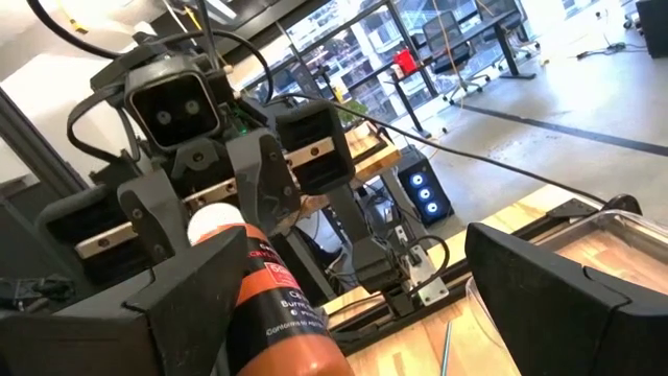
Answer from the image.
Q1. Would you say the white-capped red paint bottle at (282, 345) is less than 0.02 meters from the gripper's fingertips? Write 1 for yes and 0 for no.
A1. 0

